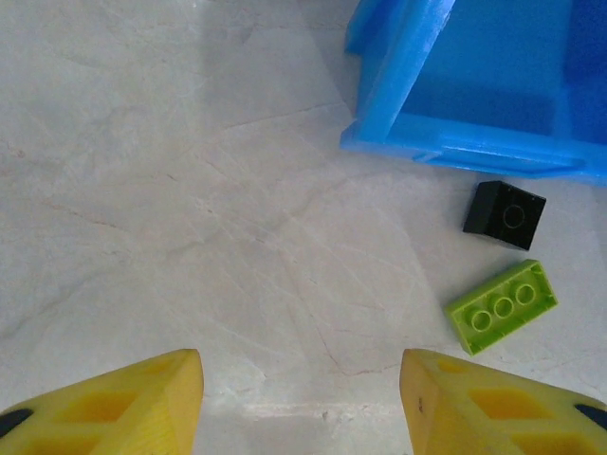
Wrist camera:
The black block at column 505, row 212 sits seventeen centimetres from the gripper's fingertips.
The green lego at column 519, row 294 is located nineteen centimetres from the end effector's fingertips.
In the wrist camera view, aligning the jaws with the blue tray at column 484, row 85 takes a move of eleven centimetres to the right and five centimetres up.
From where the picture was taken, the blue tray at column 484, row 85 is about twenty-two centimetres away.
